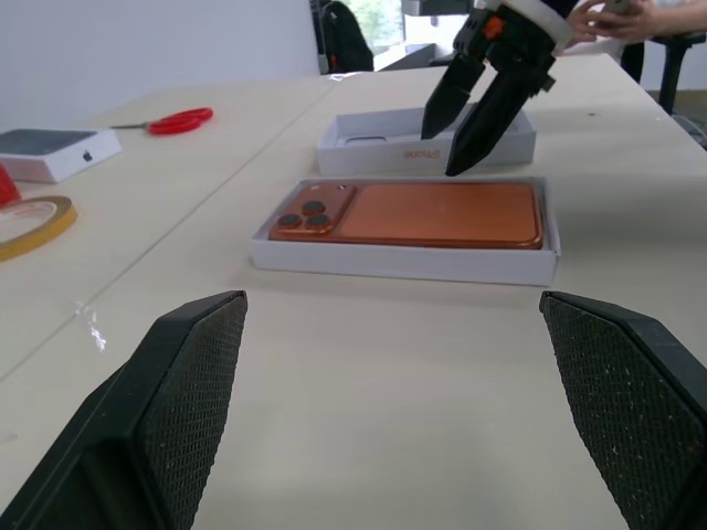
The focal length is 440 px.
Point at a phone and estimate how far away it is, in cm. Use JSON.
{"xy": [337, 203], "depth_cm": 28.6}
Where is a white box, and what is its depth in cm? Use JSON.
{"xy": [521, 267], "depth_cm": 22.3}
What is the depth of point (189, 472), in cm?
6.9
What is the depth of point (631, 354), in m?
0.070
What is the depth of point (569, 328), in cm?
9.0
